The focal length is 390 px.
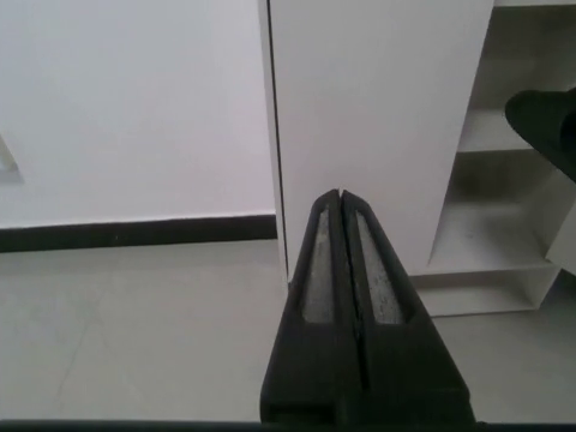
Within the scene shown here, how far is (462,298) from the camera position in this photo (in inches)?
24.73

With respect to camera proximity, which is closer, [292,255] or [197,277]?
[292,255]

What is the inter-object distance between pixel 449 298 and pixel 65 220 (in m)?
0.678

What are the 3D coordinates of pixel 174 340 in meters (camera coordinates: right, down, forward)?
(-0.175, 0.192, 0.607)

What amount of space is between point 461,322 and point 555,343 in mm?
143

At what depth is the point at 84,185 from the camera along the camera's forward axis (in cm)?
67.3

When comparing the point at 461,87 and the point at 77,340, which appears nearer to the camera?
the point at 461,87

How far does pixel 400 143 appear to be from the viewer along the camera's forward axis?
16.32 inches

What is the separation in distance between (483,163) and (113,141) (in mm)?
606

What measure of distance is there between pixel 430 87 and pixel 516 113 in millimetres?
88

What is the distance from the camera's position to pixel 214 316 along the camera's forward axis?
2.084 feet

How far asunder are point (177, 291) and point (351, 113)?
0.441 meters

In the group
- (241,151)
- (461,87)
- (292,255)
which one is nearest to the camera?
(461,87)

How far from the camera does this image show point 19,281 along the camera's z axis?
2.286ft

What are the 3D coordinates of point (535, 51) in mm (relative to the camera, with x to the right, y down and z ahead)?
(358, -239, 544)

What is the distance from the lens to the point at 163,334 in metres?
0.616

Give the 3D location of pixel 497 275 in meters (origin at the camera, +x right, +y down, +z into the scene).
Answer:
(0.352, 0.100, 0.636)

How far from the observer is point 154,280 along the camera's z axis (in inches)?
27.10

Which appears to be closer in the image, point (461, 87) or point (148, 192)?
point (461, 87)

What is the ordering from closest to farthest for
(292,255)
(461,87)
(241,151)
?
(461,87)
(292,255)
(241,151)

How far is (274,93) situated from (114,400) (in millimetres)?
468

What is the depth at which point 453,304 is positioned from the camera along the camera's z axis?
0.625 m

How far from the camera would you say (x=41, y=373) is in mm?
578
